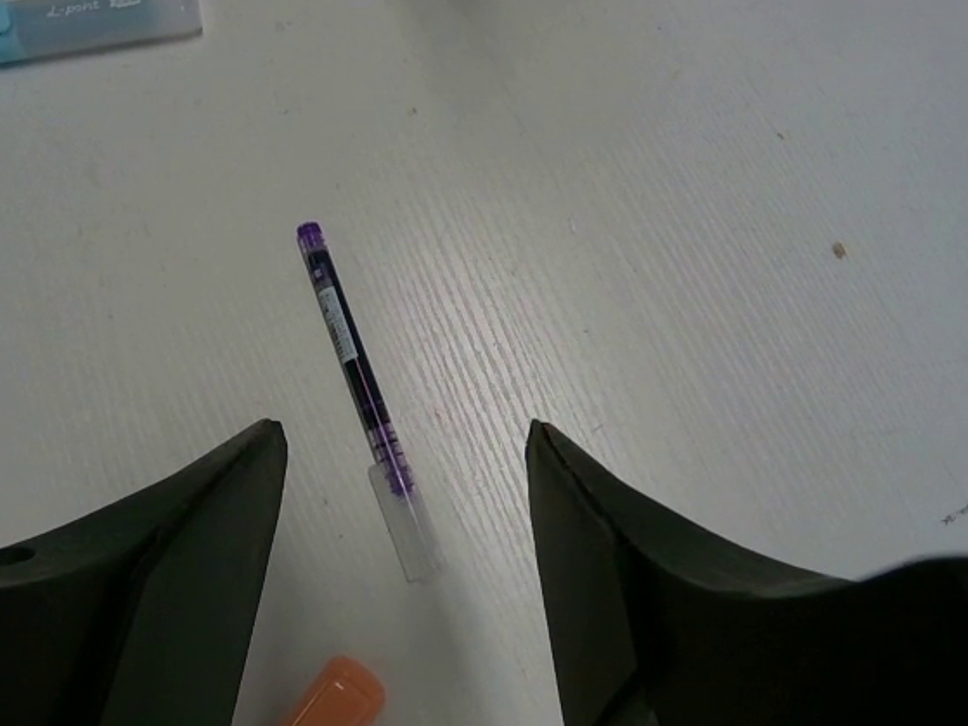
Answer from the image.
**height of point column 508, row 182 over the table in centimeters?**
0.0cm

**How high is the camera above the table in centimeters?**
25.7cm

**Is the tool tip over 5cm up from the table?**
yes

